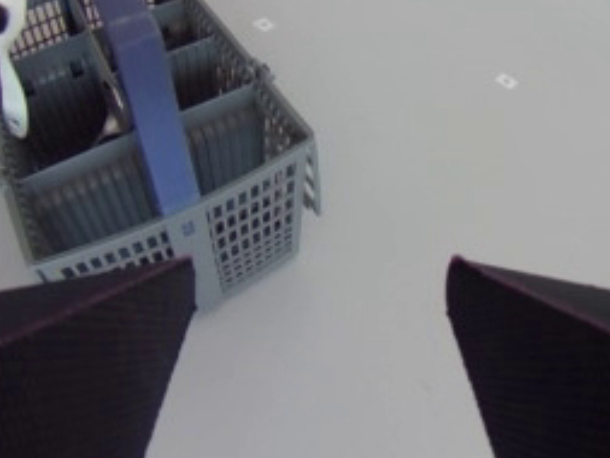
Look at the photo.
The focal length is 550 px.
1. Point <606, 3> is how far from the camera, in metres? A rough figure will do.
0.55
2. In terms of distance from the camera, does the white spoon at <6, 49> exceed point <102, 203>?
No
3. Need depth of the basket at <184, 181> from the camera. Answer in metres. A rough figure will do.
0.23
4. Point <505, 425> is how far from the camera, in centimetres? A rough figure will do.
9
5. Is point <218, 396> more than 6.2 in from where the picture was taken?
Yes
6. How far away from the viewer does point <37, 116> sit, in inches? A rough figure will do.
13
